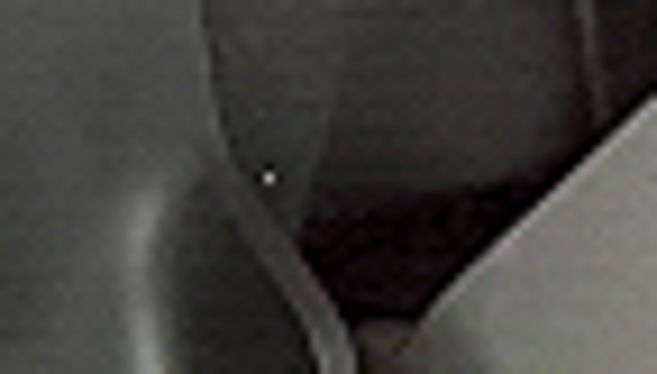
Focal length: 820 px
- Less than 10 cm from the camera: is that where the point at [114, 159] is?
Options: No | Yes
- No
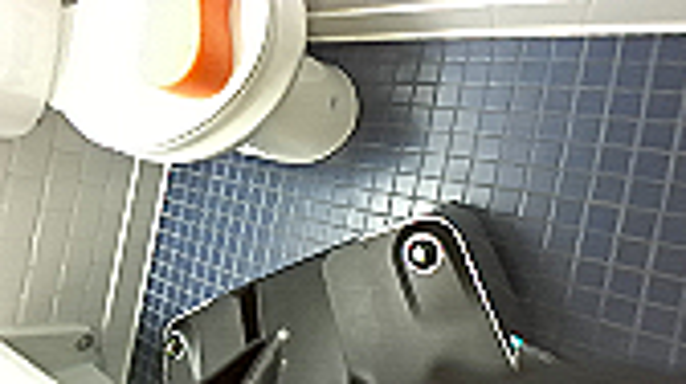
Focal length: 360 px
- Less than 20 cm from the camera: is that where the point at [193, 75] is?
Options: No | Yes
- No
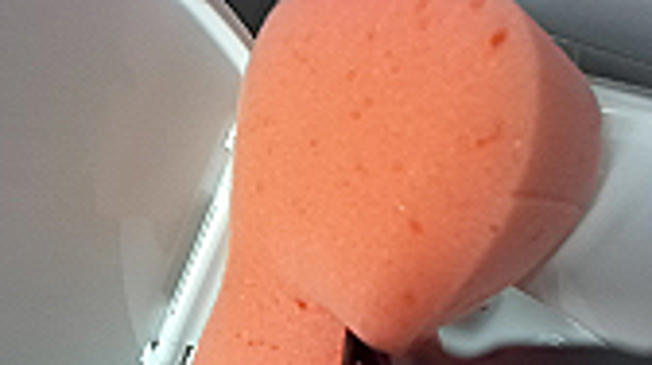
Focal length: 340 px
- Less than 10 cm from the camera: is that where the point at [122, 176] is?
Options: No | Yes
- No
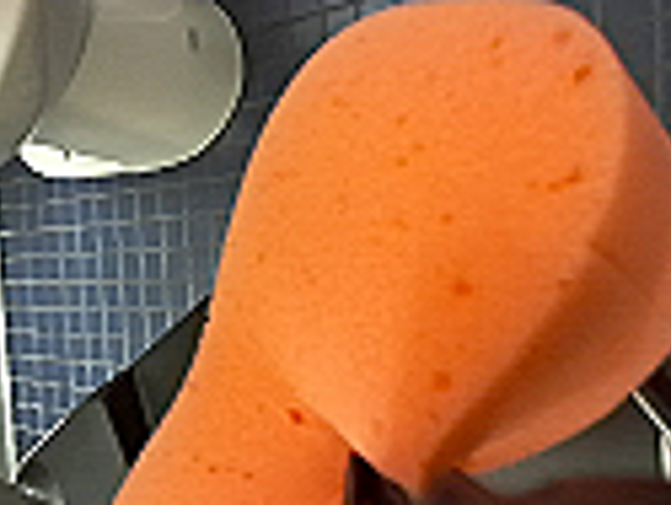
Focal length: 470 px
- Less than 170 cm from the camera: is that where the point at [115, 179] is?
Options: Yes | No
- Yes
